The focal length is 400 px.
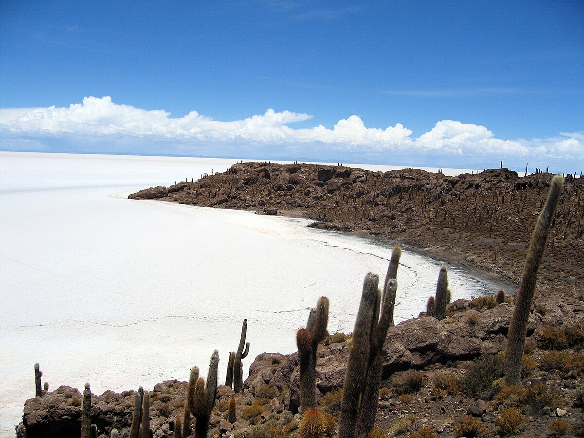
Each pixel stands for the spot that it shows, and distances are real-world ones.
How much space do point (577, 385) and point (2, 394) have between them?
1498 cm

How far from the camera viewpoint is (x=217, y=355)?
8.02m

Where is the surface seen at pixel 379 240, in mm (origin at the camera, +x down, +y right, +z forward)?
(1965, 8154, 36750)

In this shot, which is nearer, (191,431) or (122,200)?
(191,431)

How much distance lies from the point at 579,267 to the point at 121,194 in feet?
192

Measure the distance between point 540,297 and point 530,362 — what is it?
21.7 feet

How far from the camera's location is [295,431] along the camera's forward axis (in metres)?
8.22

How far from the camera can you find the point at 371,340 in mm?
7363

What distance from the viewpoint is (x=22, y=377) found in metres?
12.8

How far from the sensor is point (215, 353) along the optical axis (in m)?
8.02

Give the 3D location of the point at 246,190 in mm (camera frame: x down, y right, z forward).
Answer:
(-4225, -6824, 58750)

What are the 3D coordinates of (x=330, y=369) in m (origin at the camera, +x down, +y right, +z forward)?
(3.69, 0.95, 9.74)

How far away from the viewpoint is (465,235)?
3416 centimetres

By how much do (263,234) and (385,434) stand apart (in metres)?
29.0

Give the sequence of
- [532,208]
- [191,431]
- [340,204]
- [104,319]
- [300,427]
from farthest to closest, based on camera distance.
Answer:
[340,204]
[532,208]
[104,319]
[191,431]
[300,427]

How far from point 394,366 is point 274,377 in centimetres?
364

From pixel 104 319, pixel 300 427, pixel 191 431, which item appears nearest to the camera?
pixel 300 427

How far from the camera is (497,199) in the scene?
4072 cm

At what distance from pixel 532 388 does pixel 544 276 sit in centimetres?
2097

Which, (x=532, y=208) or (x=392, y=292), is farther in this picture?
(x=532, y=208)

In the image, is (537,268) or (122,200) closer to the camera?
(537,268)

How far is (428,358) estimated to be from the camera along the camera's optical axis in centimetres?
969

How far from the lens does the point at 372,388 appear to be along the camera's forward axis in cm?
741
